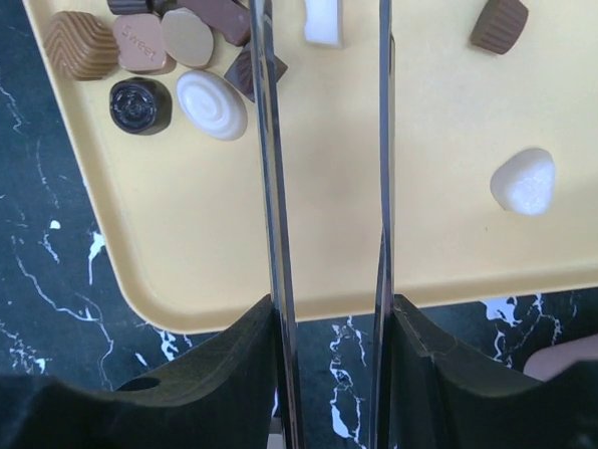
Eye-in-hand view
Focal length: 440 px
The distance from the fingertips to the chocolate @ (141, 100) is 141 millimeters.
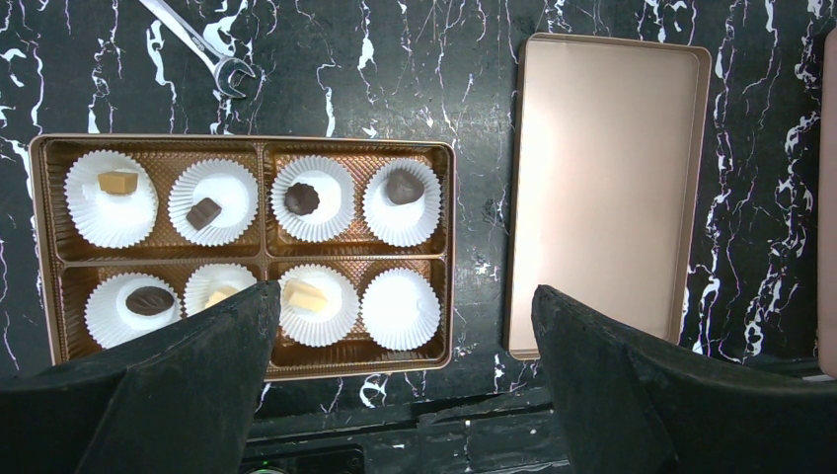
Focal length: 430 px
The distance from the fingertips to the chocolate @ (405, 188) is 247 millimeters.
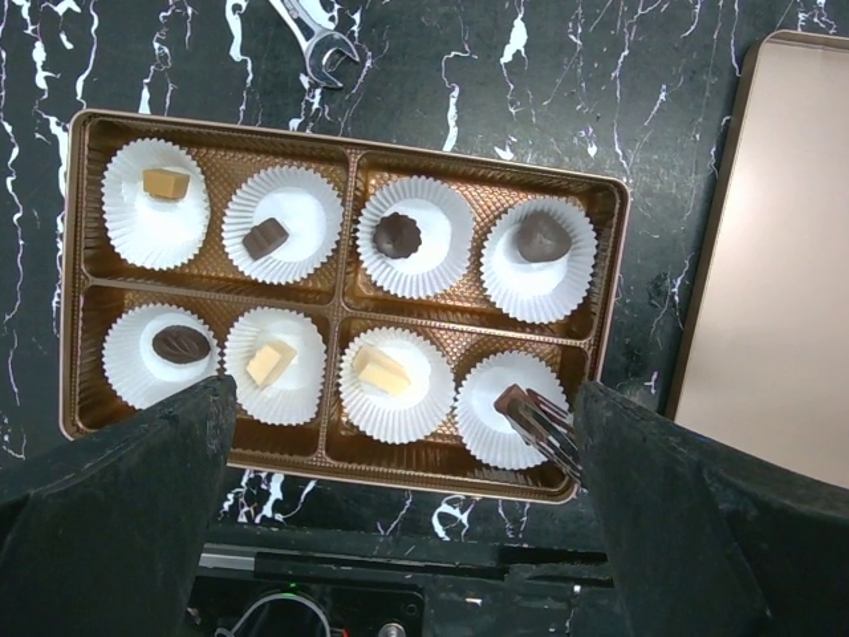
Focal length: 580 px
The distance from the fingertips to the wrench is 295 millimeters.
